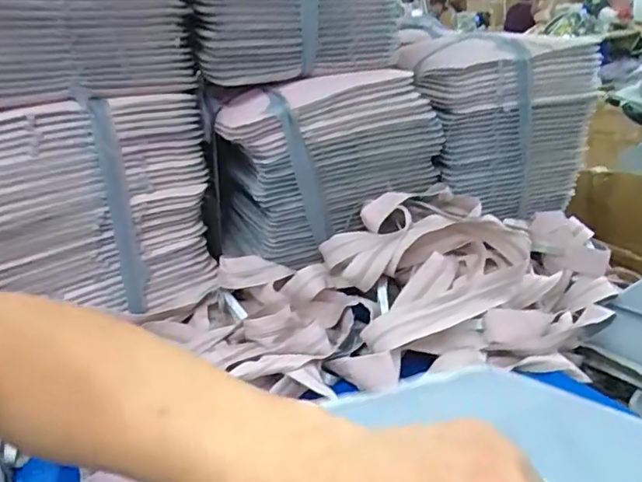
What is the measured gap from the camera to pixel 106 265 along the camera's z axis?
0.72m

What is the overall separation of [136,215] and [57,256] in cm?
11.1

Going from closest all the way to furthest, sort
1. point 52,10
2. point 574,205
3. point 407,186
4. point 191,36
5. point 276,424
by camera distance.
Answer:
point 276,424 → point 52,10 → point 191,36 → point 407,186 → point 574,205

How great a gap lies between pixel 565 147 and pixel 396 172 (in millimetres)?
340

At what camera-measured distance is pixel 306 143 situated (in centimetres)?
77.0

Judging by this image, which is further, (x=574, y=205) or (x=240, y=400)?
(x=574, y=205)

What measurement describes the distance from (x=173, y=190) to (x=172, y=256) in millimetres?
90

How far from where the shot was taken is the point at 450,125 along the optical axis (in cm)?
87.6

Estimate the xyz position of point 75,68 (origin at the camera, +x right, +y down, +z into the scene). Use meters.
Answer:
(-0.302, -0.212, 0.679)

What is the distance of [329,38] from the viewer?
2.640 ft

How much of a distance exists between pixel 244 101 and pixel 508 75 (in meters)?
0.43

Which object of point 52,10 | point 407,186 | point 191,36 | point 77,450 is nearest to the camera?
point 77,450

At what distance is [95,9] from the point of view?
0.64 m

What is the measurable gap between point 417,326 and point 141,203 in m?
0.38

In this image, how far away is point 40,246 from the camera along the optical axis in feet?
2.25

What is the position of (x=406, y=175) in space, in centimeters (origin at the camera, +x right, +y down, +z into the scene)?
(13.4, -10.2, 85.7)

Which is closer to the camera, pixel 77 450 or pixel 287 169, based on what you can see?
pixel 77 450

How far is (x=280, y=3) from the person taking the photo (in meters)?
0.74

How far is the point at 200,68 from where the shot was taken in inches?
29.39

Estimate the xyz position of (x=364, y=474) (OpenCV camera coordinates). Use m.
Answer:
(0.018, 0.096, 0.227)

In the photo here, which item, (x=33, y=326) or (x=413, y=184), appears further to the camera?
(x=413, y=184)

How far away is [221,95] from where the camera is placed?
0.78 metres

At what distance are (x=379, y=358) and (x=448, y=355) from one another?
0.246 feet
